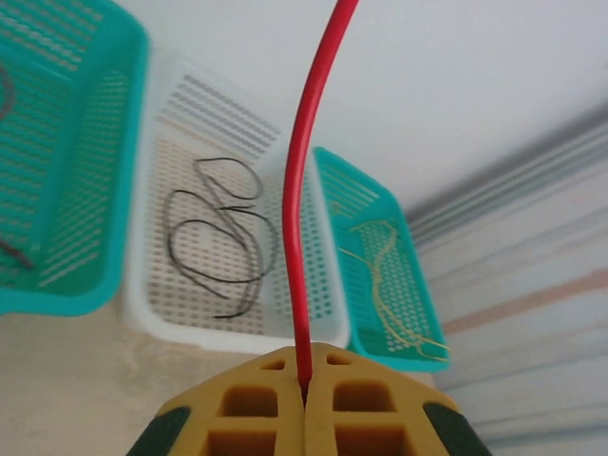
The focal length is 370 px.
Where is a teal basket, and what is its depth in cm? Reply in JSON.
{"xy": [395, 330], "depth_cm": 65.2}
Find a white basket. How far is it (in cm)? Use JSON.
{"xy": [199, 118], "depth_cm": 51.5}
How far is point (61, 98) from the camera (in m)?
0.415
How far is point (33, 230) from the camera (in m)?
0.333
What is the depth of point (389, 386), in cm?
6.9
